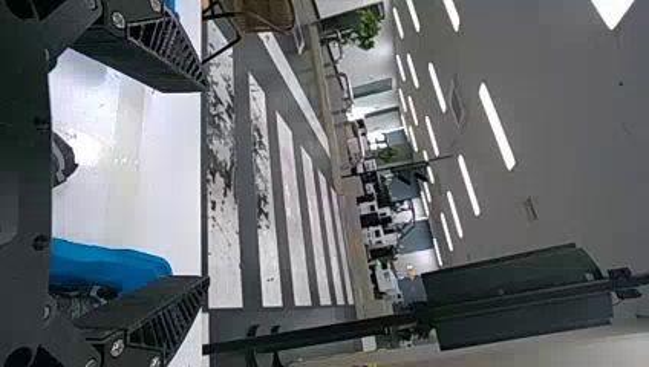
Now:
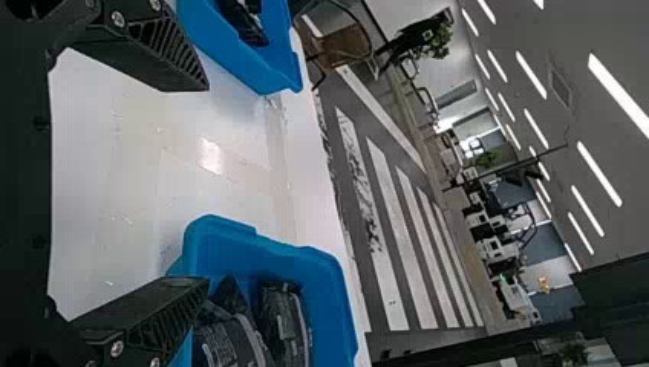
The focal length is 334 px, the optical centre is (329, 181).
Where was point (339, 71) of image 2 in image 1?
[261, 36]
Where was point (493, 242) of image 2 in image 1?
[377, 230]
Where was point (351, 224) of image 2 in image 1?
[242, 197]
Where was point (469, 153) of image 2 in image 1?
[373, 145]
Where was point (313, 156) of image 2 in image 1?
[182, 134]
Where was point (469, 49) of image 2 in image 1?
[392, 48]
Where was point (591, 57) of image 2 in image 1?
[482, 85]
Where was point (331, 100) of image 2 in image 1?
[245, 64]
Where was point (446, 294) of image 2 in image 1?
[325, 274]
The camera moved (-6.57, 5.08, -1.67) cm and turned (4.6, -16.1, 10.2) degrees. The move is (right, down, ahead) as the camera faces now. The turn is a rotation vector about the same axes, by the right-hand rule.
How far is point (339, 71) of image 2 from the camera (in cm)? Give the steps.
Match in image 1: (261, 36)
Lens distortion: small
Without the rotation = (261, 36) rotated by (-4.6, 16.1, -10.2) degrees = (335, 75)
Parallax in x = 335 − 339 = -4 px, too small to triangulate
Depth by eye ≈ 436.3 cm
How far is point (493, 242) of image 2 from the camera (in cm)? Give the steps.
Match in image 1: (377, 230)
Lens distortion: small
Without the rotation = (377, 230) rotated by (-4.6, 16.1, -10.2) degrees = (492, 244)
Parallax in y = 244 − 242 = 2 px, too small to triangulate
Depth by eye ≈ 860.4 cm
